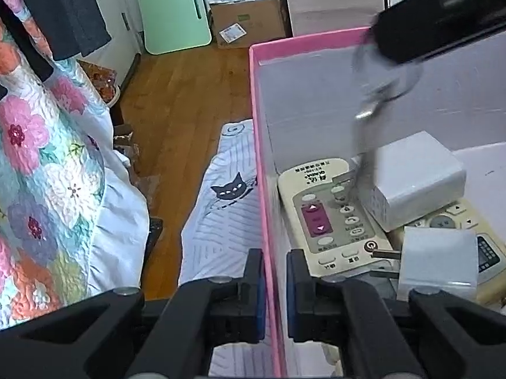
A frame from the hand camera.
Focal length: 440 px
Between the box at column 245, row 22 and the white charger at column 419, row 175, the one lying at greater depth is the box.
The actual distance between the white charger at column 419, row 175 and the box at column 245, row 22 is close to 194.4 cm.
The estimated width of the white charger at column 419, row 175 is 6.2 cm.
